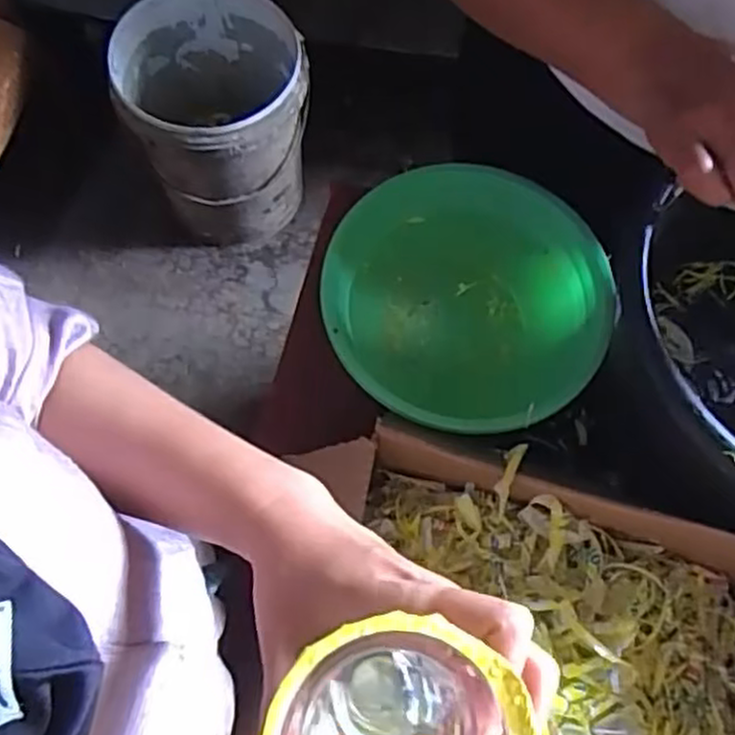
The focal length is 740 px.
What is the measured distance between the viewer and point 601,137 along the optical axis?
4.267 ft

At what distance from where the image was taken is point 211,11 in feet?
4.15

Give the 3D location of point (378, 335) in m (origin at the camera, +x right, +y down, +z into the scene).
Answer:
(0.009, -0.027, 0.640)

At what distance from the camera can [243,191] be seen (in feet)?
4.20

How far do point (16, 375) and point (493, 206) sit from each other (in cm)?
43.7

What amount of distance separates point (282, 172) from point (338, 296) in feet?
2.58

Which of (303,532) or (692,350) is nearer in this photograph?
(303,532)

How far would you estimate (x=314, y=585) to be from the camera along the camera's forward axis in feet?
0.84

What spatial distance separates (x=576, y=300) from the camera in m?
0.64

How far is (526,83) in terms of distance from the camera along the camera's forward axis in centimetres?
129.6

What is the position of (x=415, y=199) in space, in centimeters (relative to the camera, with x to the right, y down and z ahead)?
(4.2, -14.7, 64.7)

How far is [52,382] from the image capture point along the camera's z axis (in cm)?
35.9

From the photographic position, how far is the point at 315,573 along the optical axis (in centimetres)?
25.9

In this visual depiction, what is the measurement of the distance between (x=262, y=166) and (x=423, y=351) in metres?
0.72

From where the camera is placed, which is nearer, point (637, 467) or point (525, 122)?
point (637, 467)

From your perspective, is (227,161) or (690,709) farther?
(227,161)

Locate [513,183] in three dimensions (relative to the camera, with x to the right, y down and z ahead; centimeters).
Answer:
(12.6, -15.9, 63.8)

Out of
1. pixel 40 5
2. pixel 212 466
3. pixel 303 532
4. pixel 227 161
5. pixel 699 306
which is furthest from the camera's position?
pixel 40 5

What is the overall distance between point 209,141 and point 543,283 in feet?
2.25

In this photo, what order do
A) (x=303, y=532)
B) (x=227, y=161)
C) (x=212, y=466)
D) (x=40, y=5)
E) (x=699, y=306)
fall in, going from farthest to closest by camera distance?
1. (x=40, y=5)
2. (x=227, y=161)
3. (x=699, y=306)
4. (x=212, y=466)
5. (x=303, y=532)

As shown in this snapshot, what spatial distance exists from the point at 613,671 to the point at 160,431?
0.35 m

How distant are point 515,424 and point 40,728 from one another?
40.4 cm

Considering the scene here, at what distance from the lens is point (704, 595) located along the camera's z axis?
0.56m
